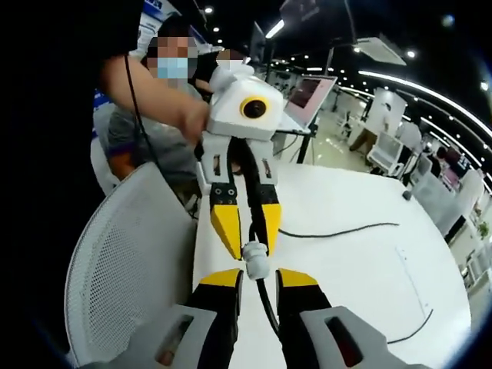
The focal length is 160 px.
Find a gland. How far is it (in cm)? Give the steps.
Pixel: (257, 262)
Endpoints: (244, 262), (268, 258)
Apparent span = √((268 - 244)² + (262 - 258)²) = 24 px
True span ≈ 2.0 cm
Depth = focal length × true span / apparent span = 160 × 2.0 / 24 = 13.3 cm
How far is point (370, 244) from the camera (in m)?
0.360
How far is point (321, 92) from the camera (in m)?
0.479
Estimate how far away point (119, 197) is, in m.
0.185
